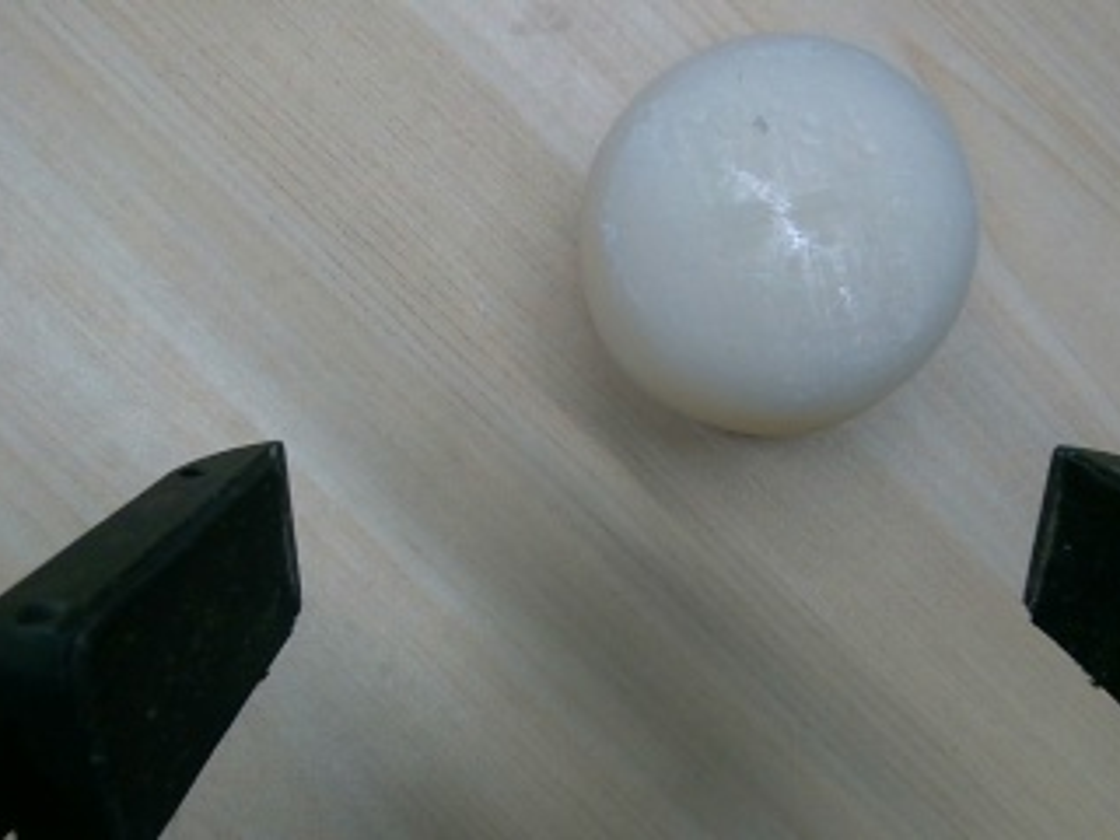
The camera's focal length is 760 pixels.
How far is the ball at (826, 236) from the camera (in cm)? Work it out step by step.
Actual span ≈ 6.2 cm
Opposite edges: (582, 236), (978, 236)
Span in pixels = 978 − 582 = 396 px
Depth = focal length × actual span ÷ span in pixels = 760 × 6.2 ÷ 396 = 11.9 cm
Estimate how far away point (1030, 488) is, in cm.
15.6
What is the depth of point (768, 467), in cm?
15.3
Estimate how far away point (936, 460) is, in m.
0.155
